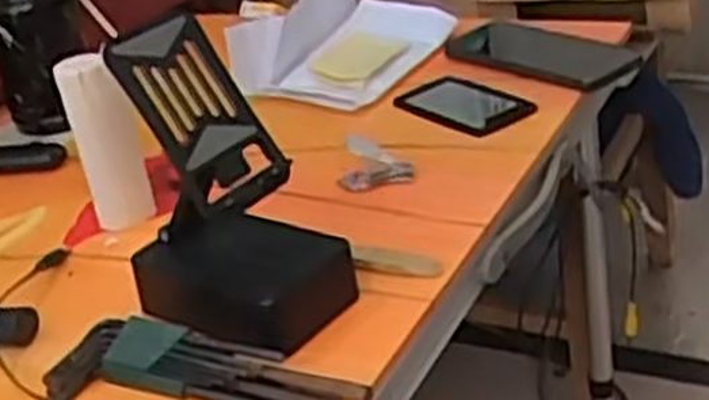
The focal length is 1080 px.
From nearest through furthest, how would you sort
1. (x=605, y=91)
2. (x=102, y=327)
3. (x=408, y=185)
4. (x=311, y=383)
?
1. (x=311, y=383)
2. (x=102, y=327)
3. (x=408, y=185)
4. (x=605, y=91)

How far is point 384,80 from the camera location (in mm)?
906

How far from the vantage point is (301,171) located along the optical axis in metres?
0.800

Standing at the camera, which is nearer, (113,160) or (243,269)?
(243,269)

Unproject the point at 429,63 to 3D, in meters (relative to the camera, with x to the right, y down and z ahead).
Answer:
(0.064, -0.117, 0.920)

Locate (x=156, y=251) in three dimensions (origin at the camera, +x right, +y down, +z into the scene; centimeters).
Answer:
(-11.7, 3.0, 64.1)

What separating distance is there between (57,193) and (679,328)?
88.0cm

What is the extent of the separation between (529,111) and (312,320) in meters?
0.291

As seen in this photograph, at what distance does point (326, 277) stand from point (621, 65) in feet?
1.213

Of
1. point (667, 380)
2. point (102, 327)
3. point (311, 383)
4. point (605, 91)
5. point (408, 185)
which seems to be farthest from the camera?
point (667, 380)

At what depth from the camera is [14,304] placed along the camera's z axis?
64.9 centimetres

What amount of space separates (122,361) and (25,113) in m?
0.420

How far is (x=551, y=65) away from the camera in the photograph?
0.879 meters

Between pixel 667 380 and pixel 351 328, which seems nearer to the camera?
pixel 351 328

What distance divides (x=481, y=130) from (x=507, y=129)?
0.027 m

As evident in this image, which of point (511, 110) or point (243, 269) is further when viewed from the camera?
point (511, 110)

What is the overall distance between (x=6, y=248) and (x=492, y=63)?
410mm

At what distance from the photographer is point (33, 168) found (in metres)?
0.880

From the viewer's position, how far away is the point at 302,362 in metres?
0.586

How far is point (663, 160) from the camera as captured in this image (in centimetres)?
135.1

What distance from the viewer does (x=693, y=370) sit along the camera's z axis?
4.436ft

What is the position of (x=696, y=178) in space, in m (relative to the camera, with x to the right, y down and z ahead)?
(0.457, -0.029, 1.450)

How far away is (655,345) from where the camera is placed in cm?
138.2
